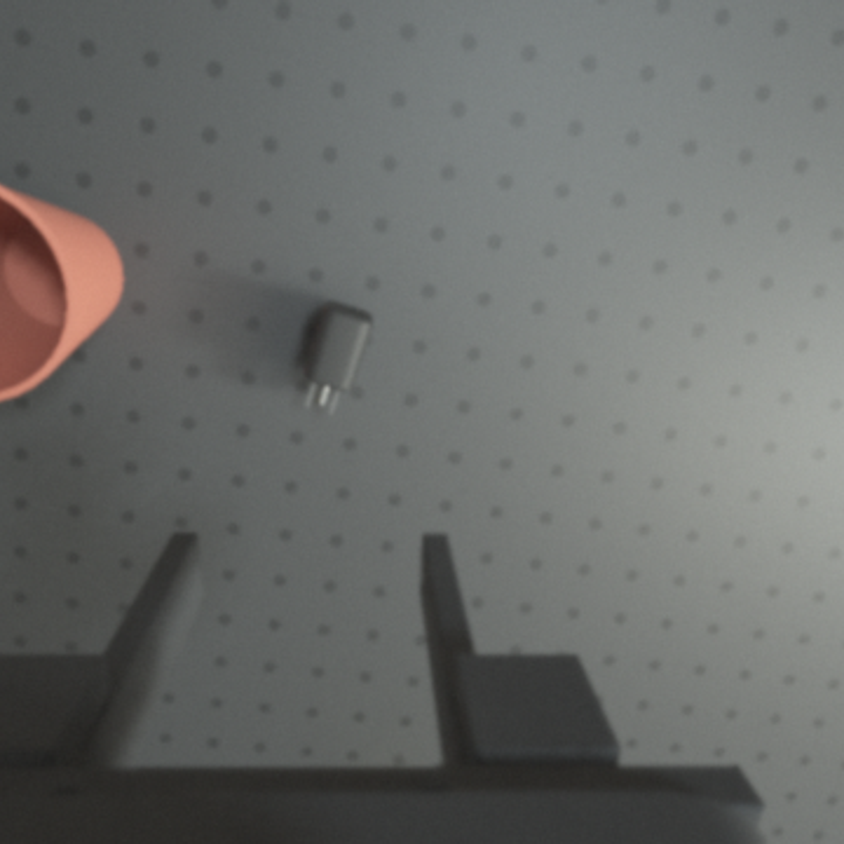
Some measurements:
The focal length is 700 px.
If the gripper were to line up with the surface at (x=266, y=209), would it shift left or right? Left.
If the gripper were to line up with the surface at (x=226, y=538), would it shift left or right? Left.
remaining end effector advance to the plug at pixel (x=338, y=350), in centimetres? Approximately 22.2 centimetres.
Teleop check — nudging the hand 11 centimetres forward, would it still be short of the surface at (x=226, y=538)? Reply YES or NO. YES.
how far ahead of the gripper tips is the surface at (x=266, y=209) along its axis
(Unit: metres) Approximately 0.261 metres.
